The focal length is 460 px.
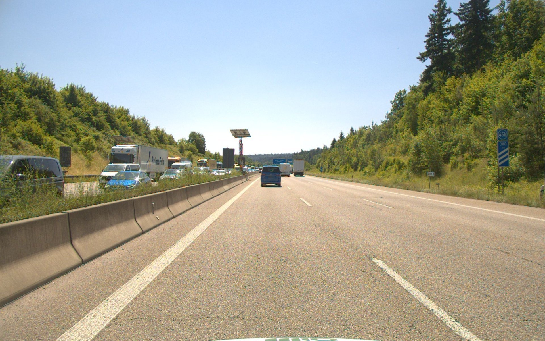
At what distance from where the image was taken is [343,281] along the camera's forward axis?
6.25 meters

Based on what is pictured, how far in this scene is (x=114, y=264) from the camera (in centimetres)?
722

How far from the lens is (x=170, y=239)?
32.1 feet

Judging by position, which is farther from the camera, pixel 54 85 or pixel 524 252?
pixel 54 85

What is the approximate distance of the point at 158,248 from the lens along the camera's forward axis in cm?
861

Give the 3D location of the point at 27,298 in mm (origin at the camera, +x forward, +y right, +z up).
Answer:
(5191, -2820, -1414)

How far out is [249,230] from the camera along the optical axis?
1126 centimetres

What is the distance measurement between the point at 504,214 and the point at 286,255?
1151cm

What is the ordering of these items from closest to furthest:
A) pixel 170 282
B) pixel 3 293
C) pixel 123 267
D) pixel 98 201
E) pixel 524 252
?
pixel 3 293 < pixel 170 282 < pixel 123 267 < pixel 524 252 < pixel 98 201

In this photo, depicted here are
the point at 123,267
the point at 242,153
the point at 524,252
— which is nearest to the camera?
the point at 123,267

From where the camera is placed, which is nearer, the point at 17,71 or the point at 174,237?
the point at 174,237

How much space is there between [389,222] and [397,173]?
157ft

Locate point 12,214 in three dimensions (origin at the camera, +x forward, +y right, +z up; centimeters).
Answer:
(633, -366, -62)

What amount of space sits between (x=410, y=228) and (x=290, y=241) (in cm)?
419

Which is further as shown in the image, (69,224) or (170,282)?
(69,224)

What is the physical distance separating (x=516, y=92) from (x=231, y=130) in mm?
38818

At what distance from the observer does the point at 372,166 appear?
254 ft

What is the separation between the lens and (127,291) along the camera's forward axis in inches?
221

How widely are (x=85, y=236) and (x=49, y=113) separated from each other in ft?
227

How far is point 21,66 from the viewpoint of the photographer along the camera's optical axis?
72.2 metres

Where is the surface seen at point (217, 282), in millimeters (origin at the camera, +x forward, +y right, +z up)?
(6156, -799, -1464)

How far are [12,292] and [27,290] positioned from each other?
28cm

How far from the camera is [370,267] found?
23.6 ft
